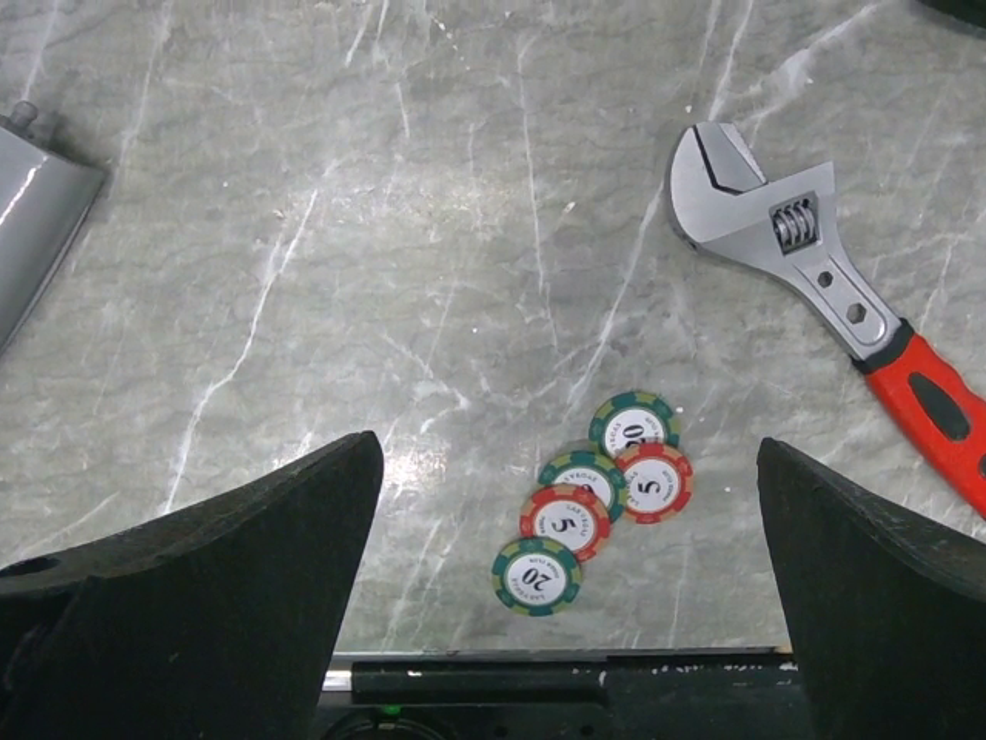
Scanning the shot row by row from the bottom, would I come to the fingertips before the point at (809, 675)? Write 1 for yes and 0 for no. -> 0
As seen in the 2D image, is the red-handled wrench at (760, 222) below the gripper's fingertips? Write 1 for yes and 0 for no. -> 0
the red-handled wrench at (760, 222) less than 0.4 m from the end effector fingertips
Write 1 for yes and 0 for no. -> 1
